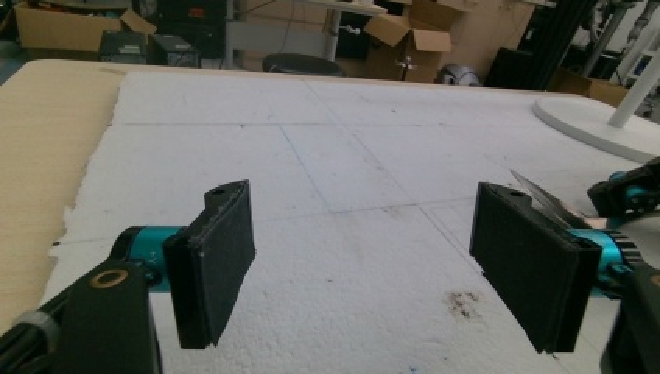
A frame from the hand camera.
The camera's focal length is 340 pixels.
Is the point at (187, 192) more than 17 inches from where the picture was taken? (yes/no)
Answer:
No
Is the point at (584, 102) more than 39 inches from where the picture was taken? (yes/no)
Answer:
No
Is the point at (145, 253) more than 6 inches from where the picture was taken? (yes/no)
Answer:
No
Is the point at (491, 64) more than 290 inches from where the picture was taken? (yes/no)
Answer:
No
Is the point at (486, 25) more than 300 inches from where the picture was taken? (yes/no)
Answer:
No
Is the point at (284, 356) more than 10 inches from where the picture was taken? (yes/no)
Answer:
No
